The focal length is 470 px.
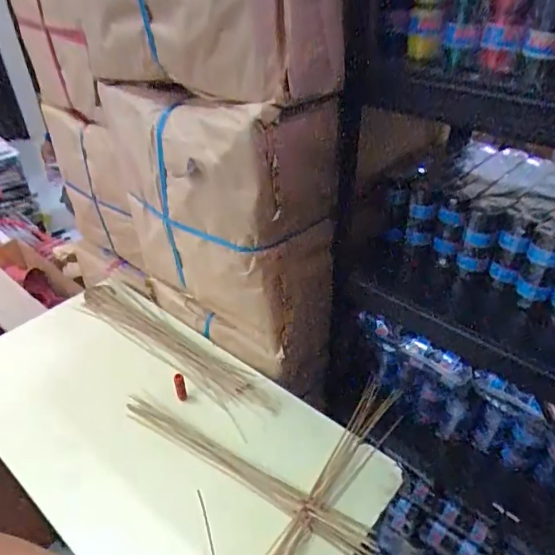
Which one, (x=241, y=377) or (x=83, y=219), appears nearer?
(x=241, y=377)

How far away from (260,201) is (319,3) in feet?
0.823

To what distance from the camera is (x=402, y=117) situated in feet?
2.326

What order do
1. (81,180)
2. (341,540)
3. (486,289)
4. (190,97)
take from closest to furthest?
(341,540) → (190,97) → (486,289) → (81,180)

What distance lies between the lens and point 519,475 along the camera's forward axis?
87.4cm

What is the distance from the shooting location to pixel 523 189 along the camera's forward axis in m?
0.782

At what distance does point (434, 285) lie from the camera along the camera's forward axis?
2.827ft

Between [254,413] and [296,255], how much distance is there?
11.27 inches

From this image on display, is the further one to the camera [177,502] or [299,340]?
[299,340]

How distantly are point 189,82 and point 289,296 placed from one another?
1.162 ft

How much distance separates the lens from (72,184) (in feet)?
3.960

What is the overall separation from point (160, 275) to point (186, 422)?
333mm

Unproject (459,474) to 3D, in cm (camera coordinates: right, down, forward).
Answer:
(36.8, 40.0, 95.1)

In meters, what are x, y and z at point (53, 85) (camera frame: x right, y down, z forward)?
(-0.511, -0.437, 1.074)

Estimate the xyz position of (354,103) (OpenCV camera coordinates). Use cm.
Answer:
(10.8, -24.3, 66.5)

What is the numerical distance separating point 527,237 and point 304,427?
0.455 metres

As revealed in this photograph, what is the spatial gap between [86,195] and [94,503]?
28.75 inches

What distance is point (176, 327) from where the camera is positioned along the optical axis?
39.12 inches

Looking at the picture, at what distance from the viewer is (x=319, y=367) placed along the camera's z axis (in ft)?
3.162

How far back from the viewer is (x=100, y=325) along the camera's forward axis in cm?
101.4

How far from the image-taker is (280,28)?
21.46 inches

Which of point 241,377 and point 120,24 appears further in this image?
point 241,377

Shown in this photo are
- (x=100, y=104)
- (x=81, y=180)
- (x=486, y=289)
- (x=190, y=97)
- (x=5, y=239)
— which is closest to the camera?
(x=190, y=97)
